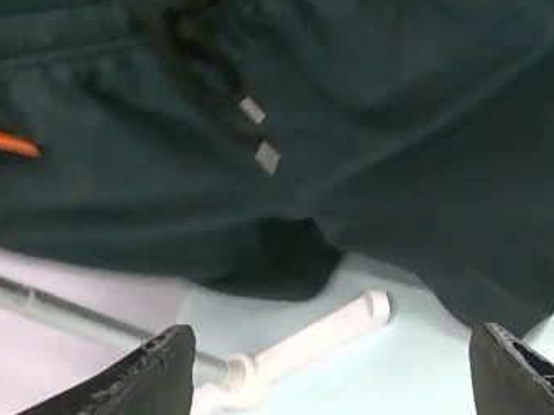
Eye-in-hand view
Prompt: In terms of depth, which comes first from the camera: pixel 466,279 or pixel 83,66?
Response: pixel 83,66

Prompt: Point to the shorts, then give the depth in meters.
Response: 303,78, 0.328 m

